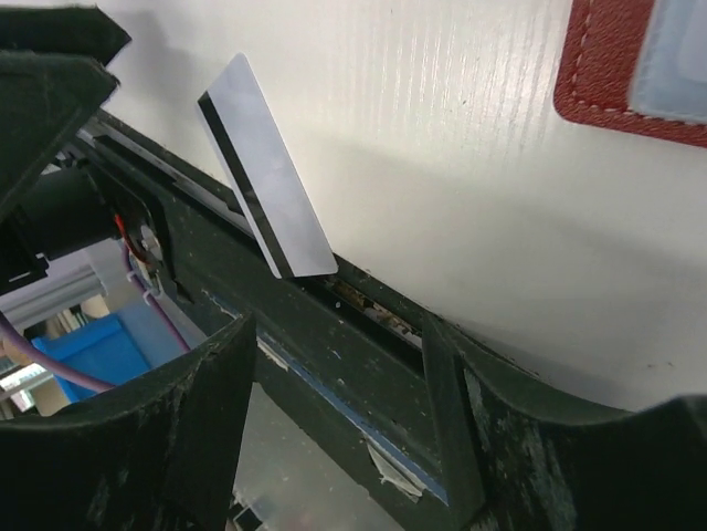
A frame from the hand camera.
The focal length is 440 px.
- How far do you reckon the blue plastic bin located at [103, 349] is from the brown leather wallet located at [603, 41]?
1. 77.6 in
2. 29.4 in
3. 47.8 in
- 2.
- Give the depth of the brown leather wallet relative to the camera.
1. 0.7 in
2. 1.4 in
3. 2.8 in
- 3.
